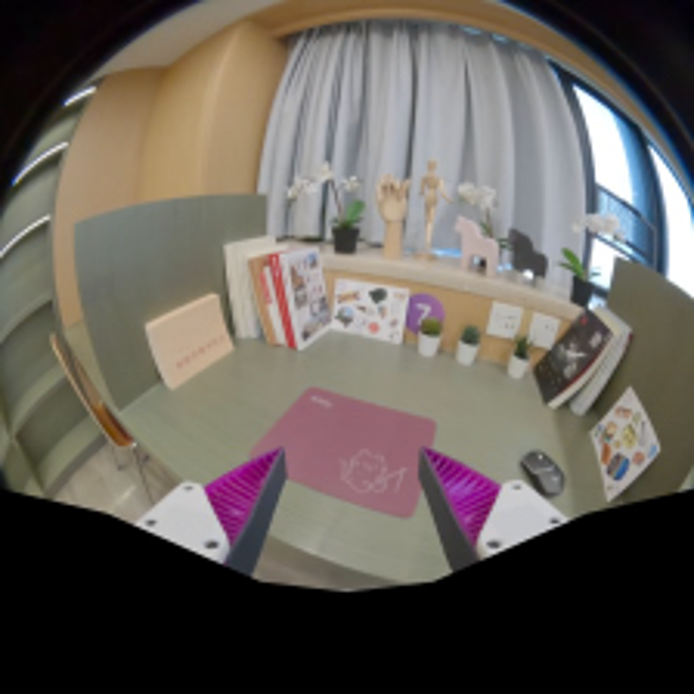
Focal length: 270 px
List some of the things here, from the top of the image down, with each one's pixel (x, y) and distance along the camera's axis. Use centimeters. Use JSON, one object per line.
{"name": "wooden mannequin figure", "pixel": [432, 190], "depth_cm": 71.1}
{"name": "wooden mannequin figure", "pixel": [391, 196], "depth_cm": 66.3}
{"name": "white orchid plant", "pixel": [478, 196], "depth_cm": 64.7}
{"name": "white orchid plant", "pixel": [351, 215], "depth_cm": 75.3}
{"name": "pink horse figurine", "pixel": [475, 243], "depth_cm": 64.8}
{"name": "book", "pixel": [258, 264], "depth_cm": 62.9}
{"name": "book", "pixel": [305, 280], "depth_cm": 68.3}
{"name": "book", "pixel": [240, 292], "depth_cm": 67.8}
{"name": "purple round sign", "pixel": [419, 308], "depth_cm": 70.3}
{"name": "book", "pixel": [360, 308], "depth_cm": 75.8}
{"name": "small potted plant", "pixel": [429, 329], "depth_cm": 67.2}
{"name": "small potted plant", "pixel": [469, 342], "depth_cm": 65.7}
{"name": "small potted plant", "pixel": [518, 360], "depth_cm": 57.9}
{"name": "pink desk mat", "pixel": [364, 453], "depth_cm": 39.7}
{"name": "black computer mouse", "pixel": [543, 472], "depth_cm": 30.7}

